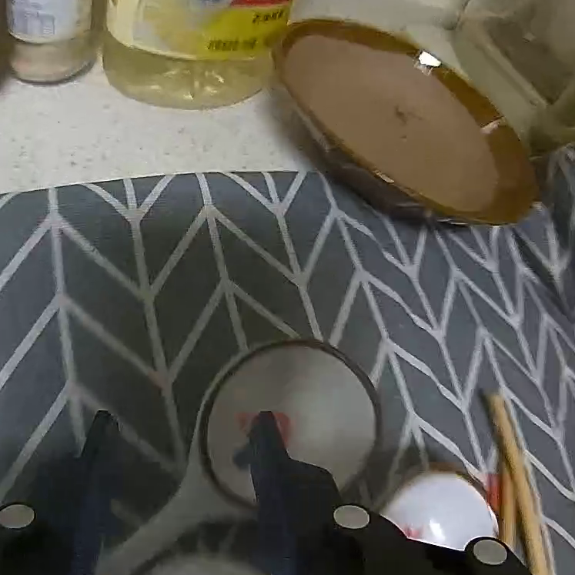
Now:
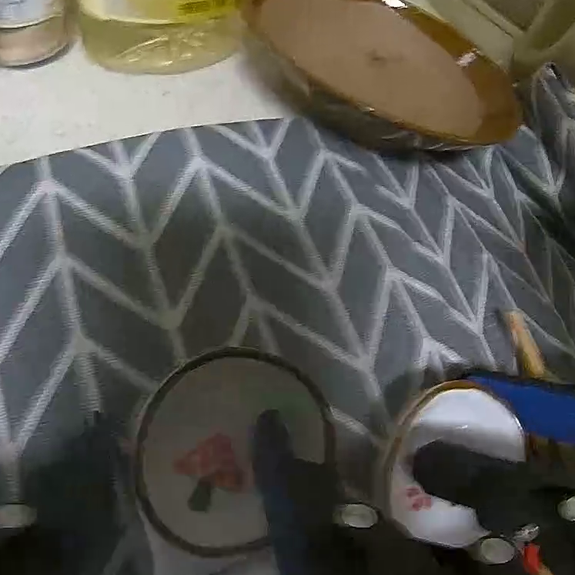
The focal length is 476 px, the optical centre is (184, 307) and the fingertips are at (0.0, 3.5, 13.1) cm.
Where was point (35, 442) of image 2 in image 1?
[21, 482]
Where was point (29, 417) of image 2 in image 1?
[15, 462]
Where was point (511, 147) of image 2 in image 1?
[521, 223]
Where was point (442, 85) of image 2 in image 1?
[461, 149]
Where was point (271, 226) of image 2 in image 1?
[273, 287]
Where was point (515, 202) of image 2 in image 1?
[517, 277]
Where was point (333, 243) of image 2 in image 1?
[333, 310]
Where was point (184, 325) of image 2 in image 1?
[176, 384]
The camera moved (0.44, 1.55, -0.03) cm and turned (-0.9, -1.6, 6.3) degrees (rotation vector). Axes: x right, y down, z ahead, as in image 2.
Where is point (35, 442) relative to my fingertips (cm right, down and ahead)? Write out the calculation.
In image 1: (21, 482)
Lens distortion: too large to triangulate
Depth by eye ≈ 12.3 cm
Right of the camera ≈ -4.1 cm
Down from the camera ≈ 3.7 cm
From the fingertips = (right, down, depth) - fingertips = (-4.1, 3.7, 12.3) - (0.0, 3.5, 13.1) = (-4.1, 0.2, -0.8) cm
Would closing now pinch that exact spot? maybe
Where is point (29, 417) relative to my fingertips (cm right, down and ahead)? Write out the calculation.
In image 1: (15, 462)
Lens distortion: too large to triangulate
Depth by eye ≈ 12.6 cm
Right of the camera ≈ -4.4 cm
Down from the camera ≈ 3.1 cm
From the fingertips = (right, down, depth) - fingertips = (-4.4, 3.1, 12.6) - (0.0, 3.5, 13.1) = (-4.4, -0.4, -0.5) cm
Would closing now pinch that exact spot? maybe
